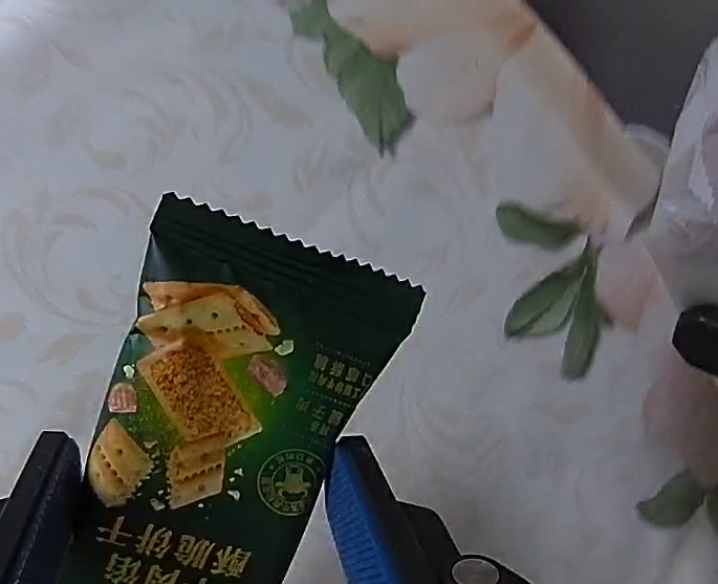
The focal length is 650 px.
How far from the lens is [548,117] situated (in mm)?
257

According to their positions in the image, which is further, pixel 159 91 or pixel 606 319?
pixel 606 319

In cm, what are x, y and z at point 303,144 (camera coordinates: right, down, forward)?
(-1.8, -5.0, 21.4)

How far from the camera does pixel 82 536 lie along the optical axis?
0.343ft

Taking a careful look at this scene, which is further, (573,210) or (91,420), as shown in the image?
(573,210)

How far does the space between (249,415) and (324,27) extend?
0.522 feet

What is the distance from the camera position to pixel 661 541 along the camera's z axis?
0.809ft

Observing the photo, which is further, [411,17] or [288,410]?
[411,17]

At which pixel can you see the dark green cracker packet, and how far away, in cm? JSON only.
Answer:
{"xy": [205, 444], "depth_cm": 11.1}

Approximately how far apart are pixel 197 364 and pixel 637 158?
0.715 feet

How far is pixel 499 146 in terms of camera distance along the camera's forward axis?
9.62 inches

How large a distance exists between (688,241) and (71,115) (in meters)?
0.183

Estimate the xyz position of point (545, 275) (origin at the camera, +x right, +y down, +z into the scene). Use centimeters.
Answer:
(7.0, -0.6, 23.7)

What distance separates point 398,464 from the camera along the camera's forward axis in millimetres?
210

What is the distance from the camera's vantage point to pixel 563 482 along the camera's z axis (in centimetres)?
23.5

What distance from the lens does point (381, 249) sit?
0.217 metres

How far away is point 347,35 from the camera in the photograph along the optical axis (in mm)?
224

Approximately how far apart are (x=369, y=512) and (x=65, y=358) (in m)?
0.116
